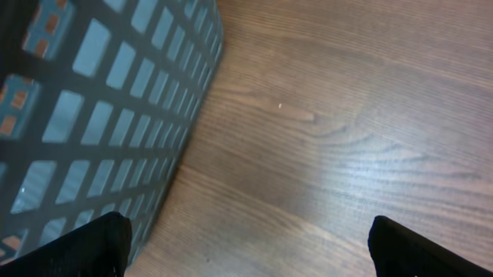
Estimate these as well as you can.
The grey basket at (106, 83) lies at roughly 141 millimetres from the camera.
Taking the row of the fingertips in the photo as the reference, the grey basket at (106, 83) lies above it.
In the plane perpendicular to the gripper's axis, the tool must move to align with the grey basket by 79 millimetres left and 38 millimetres up.
